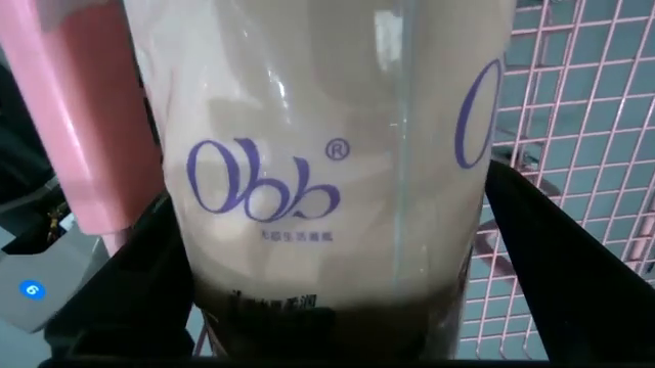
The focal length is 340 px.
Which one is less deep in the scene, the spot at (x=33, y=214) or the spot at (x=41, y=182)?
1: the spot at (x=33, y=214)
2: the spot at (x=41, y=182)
2: the spot at (x=41, y=182)
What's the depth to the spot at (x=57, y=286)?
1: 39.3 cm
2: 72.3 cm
2: 72.3 cm
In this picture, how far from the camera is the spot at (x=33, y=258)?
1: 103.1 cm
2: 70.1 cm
2: 70.1 cm
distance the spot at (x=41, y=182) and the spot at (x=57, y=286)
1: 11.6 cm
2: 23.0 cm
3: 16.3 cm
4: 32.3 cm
2: 23.0 cm
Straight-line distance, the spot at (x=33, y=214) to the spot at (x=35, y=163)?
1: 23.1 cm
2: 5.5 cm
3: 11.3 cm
1: 23.1 cm
